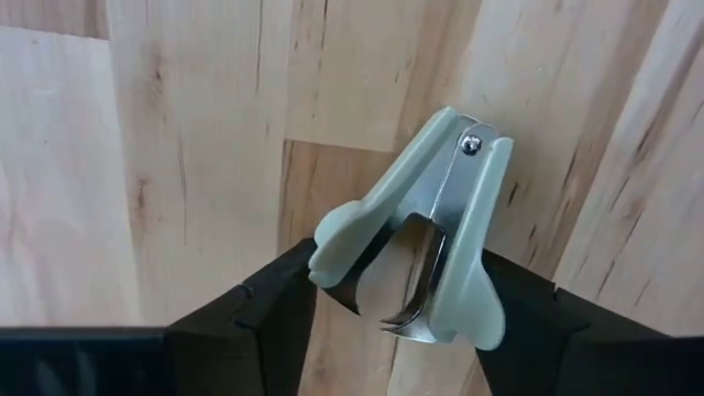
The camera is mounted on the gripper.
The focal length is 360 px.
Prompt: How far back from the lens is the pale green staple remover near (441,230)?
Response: It's roughly 88 millimeters from the lens.

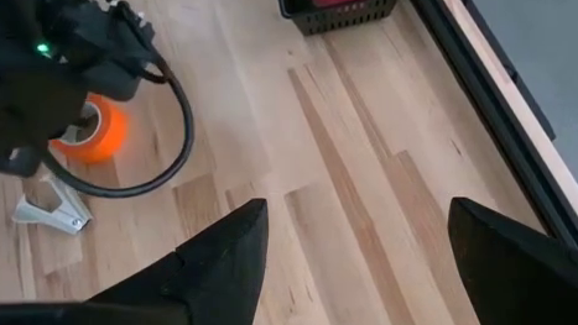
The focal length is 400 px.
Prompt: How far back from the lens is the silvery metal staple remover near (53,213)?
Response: It's roughly 359 millimeters from the lens.

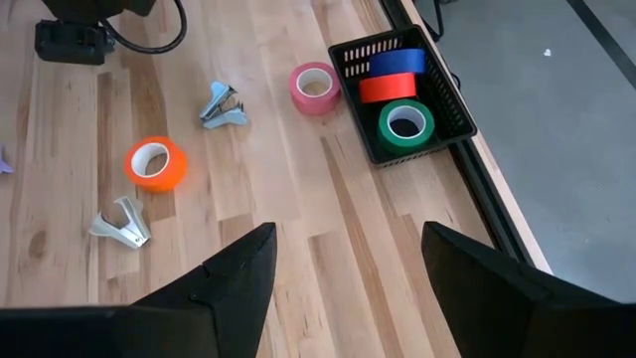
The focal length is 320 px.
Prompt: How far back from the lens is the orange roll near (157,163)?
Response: It's roughly 381 millimeters from the lens.

